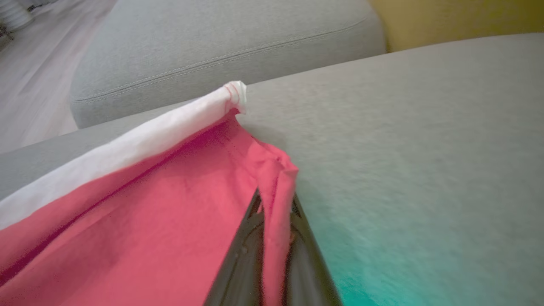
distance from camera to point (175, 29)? 32.3 cm
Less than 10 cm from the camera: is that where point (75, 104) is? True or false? False
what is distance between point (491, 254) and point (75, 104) 47.6 cm
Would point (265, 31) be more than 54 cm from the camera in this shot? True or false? False
